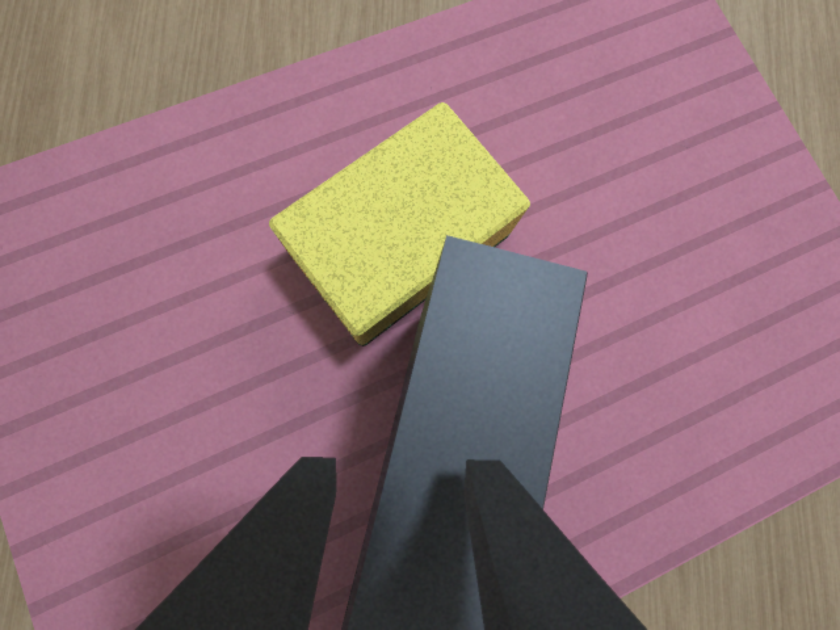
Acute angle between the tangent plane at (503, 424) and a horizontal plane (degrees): 0
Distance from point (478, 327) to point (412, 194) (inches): 4
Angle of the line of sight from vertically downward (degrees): 11
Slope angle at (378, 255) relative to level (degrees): 0
